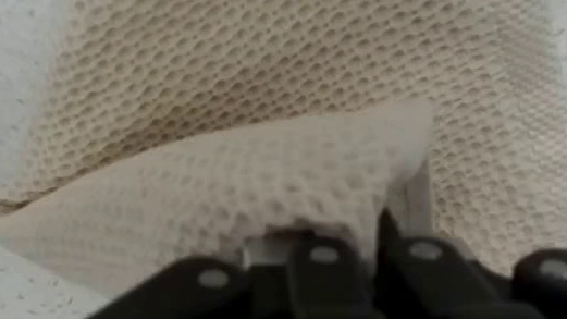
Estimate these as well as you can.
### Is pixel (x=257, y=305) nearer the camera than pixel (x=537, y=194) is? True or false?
True

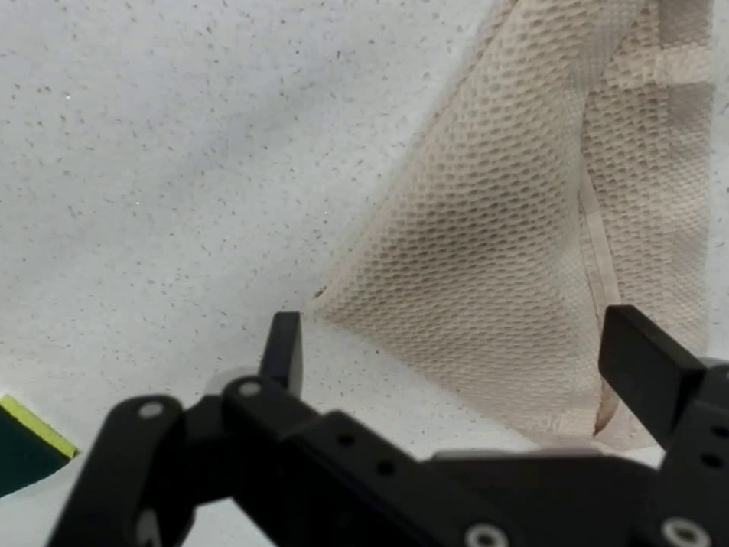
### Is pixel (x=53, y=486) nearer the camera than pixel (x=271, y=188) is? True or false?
False

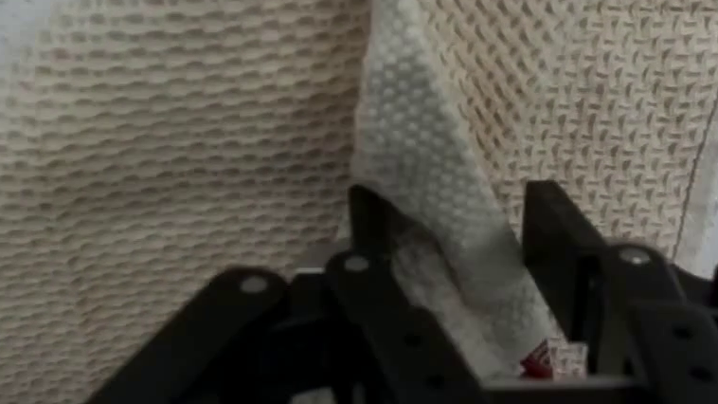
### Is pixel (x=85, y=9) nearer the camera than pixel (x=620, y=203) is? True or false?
True

